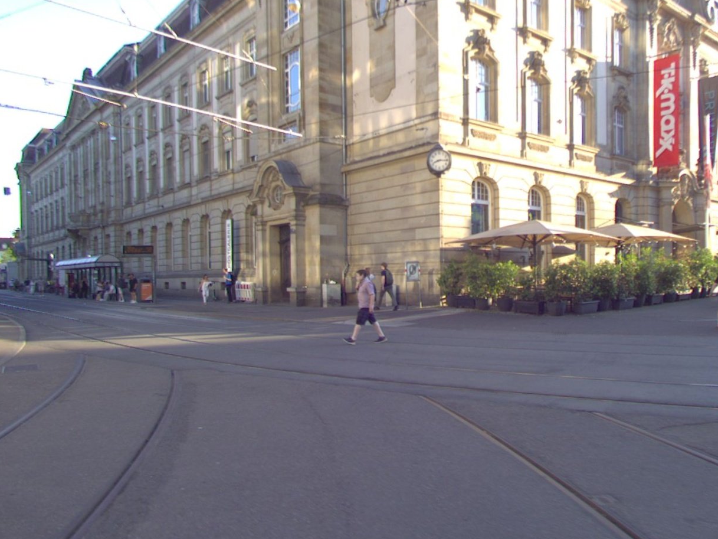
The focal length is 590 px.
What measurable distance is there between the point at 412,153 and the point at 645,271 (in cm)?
1000

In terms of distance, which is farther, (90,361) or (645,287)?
(645,287)

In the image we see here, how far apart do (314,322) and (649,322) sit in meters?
9.57

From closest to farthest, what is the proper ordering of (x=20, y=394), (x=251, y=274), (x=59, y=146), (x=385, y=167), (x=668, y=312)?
(x=20, y=394) < (x=668, y=312) < (x=385, y=167) < (x=251, y=274) < (x=59, y=146)

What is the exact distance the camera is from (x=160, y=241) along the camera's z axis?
46.3 m

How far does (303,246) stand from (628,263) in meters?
14.5

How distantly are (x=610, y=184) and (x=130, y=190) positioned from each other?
39.5m

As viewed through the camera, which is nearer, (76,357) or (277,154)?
(76,357)

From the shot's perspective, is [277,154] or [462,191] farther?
[277,154]

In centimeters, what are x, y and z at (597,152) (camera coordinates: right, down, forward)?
(1252, -598, 2996)

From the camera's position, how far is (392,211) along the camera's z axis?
82.6 feet

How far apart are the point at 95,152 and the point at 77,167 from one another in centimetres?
612

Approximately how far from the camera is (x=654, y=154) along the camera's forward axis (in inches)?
1269

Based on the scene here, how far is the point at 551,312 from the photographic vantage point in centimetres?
1813

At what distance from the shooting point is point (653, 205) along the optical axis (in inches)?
1269

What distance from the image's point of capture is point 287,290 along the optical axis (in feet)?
99.5

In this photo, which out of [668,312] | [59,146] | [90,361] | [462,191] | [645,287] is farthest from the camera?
[59,146]

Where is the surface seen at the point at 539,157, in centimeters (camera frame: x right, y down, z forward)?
(825, -498, 2629)

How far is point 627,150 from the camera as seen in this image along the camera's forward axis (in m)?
31.8

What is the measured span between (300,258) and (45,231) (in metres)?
66.5

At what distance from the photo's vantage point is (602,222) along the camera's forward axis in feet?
84.7

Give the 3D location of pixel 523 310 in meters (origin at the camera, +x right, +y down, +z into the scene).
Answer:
(5.42, 1.30, 18.98)

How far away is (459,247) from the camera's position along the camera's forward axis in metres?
23.6
